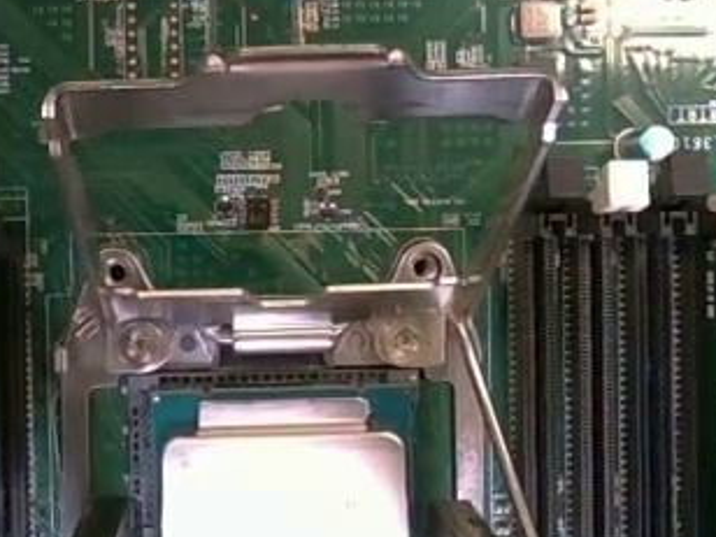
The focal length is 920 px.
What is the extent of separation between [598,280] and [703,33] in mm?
50

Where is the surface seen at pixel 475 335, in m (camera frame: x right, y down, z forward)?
(0.021, 0.012, 0.172)

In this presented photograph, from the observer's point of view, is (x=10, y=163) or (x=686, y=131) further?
(x=686, y=131)

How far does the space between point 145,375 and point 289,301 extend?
0.095 ft

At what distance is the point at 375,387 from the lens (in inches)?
6.49

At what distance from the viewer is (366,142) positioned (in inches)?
6.66

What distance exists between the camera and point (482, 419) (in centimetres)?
17.2

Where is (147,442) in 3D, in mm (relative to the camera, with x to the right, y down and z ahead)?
(-37, 31, 160)

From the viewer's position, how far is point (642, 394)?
0.175m

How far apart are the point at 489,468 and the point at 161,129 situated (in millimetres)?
86

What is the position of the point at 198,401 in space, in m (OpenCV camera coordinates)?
(-0.028, 0.023, 0.160)

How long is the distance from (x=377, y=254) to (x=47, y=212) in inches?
2.39

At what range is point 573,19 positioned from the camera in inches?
6.88

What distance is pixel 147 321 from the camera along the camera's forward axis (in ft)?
0.522

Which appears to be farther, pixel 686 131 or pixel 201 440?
pixel 686 131

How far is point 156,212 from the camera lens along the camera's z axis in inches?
6.43

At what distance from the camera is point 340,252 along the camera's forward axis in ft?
0.555

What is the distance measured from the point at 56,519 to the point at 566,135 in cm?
11.6

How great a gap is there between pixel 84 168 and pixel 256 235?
0.034m

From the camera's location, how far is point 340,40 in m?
0.168
